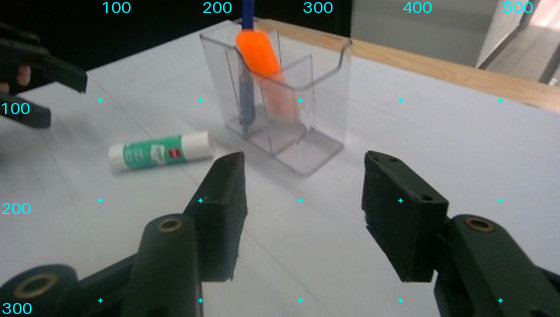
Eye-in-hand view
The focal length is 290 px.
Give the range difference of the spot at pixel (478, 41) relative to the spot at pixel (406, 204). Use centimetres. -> 129.4 centimeters
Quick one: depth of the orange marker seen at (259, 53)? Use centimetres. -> 22.6 centimeters
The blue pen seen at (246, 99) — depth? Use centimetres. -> 25.2 centimeters
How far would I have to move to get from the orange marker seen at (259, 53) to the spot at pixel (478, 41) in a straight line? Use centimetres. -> 157.5 centimeters
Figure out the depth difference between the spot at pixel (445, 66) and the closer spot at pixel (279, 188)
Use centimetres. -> 16.8 centimeters
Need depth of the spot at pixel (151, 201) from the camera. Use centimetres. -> 24.9 centimeters
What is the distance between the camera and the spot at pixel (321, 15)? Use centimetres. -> 129.8 centimeters
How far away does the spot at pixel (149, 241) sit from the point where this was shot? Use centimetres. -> 6.1 centimeters
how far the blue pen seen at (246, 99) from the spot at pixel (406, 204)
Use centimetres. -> 19.8 centimeters
